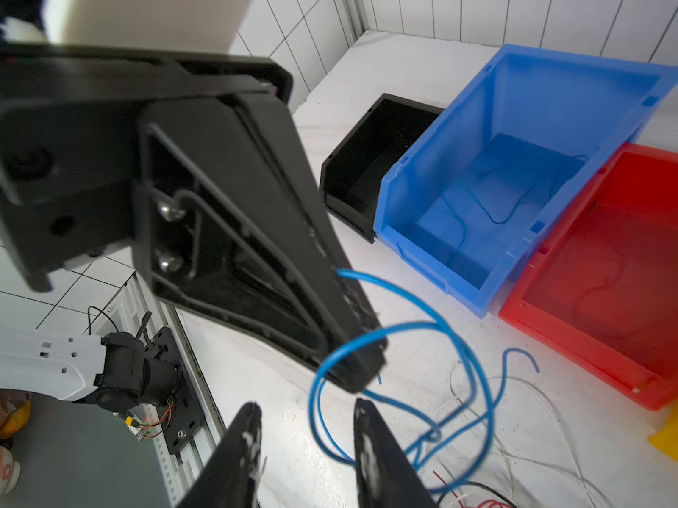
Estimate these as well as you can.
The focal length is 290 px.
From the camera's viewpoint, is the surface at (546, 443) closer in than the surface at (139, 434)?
Yes.

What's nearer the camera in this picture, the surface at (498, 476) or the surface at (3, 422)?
surface at (498, 476)

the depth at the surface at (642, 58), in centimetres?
42.2

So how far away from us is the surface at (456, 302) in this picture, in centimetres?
36.2

